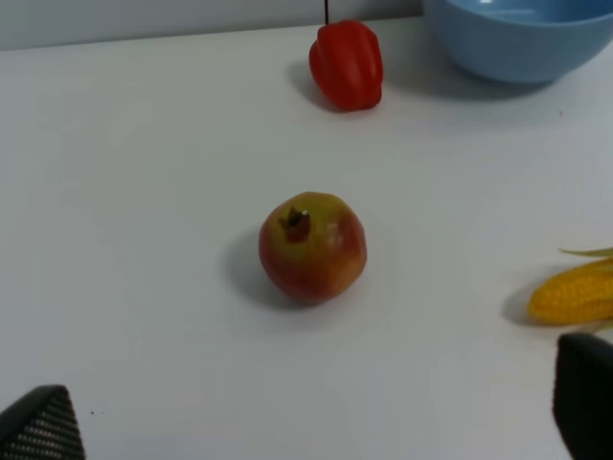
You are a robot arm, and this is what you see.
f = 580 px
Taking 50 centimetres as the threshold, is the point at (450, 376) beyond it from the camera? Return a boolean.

False

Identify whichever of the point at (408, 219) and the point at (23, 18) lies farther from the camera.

The point at (23, 18).

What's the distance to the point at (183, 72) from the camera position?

61.4 centimetres.

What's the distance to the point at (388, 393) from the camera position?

37.5 centimetres.

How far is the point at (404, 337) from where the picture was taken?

39.9 centimetres.

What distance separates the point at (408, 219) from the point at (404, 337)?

10.7 centimetres.

